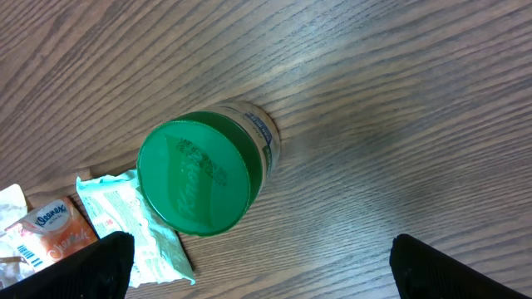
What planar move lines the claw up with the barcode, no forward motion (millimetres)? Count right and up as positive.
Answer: -210, -114
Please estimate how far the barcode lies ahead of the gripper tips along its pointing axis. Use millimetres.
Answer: 104
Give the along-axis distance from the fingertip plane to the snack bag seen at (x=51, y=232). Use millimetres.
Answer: 118
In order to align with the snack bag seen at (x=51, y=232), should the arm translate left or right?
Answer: left
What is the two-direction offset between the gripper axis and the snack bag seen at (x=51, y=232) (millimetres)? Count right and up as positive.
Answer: -197, -102
